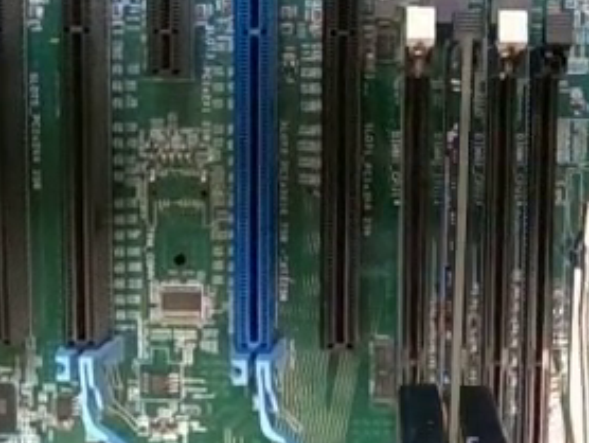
Could you estimate how far the ram at pixel (x=462, y=229) is from the camera, in metres? A rough figure will do. Format: JSON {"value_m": 0.20}
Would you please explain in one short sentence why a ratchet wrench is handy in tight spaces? It can keep turning a fastener with short back-and-forth swings, without being lifted off.
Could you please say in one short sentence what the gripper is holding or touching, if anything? Its two black fingertips are on either side of a thin, grey, upright strip and seem to be gripping it.
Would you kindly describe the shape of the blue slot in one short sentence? The blue slot is a long, narrow rectangle.
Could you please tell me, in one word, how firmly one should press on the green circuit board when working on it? Gently.
How far away from the viewer does point (x=164, y=429) sit, in metres? A rough figure will do. Format: JSON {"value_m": 0.22}
Find the distance between the white latch at pixel (x=418, y=26) and the camera. Measure in metres. A rough figure will do. Format: JSON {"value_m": 0.18}
what is distance between the ram at pixel (x=462, y=229) and the white latch at pixel (x=418, y=26)
Measure in metres. A rough figure will do. Format: JSON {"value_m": 0.05}
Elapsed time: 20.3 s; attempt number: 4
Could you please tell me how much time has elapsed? 20.3 seconds.
